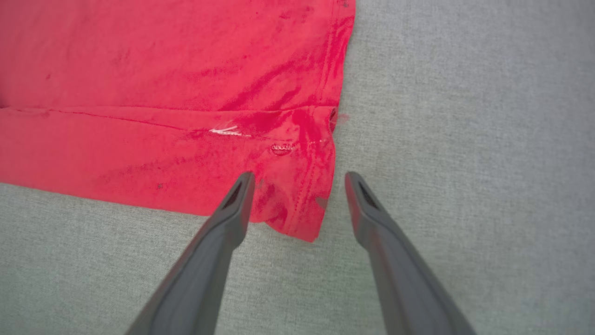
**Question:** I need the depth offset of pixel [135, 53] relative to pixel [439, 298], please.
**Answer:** approximately 11.9 cm

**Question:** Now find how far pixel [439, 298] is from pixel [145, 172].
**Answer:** approximately 17.7 cm

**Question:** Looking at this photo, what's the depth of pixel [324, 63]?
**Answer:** approximately 16.9 cm

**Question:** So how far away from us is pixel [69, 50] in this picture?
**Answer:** approximately 18.3 cm

